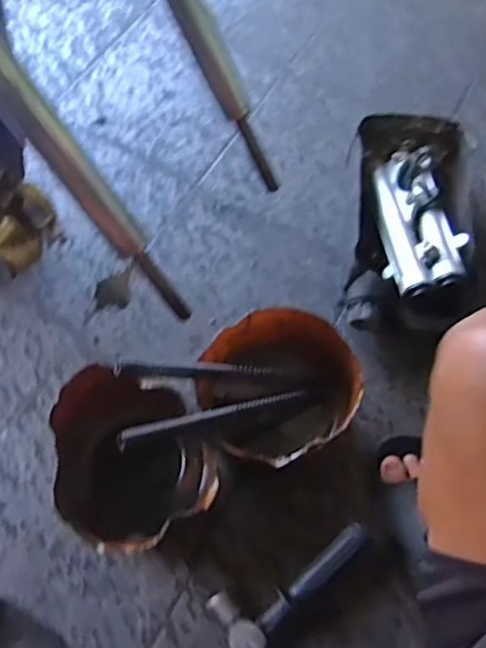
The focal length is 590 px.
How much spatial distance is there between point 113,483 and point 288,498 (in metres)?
0.22

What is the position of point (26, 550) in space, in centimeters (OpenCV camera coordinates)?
(-25.5, 26.6, 70.9)

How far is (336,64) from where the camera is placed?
1.04 metres

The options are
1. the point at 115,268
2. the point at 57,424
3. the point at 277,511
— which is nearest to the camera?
the point at 57,424

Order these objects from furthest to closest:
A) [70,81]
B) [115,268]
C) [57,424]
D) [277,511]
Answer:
[70,81], [115,268], [277,511], [57,424]

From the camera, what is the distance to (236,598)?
0.69 meters

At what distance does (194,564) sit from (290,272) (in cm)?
40.8

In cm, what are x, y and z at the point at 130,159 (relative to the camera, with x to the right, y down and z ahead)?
(-18.2, -26.7, 94.0)

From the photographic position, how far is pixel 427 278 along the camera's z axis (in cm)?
73.2

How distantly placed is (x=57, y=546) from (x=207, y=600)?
188 millimetres

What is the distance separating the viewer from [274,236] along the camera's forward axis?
2.898 ft

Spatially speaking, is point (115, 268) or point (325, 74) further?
point (325, 74)

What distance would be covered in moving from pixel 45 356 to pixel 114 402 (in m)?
0.17

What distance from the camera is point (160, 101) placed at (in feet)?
3.23

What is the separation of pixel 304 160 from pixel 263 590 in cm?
62.5

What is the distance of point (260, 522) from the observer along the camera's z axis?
722 mm

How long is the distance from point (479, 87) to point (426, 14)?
187mm

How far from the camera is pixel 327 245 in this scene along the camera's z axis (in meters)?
0.89

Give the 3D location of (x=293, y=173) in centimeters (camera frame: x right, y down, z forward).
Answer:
(8.0, -24.0, 92.6)

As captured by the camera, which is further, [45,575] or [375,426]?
[375,426]

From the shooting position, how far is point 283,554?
709 mm

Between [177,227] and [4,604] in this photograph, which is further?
[177,227]

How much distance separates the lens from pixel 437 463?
38.6 centimetres
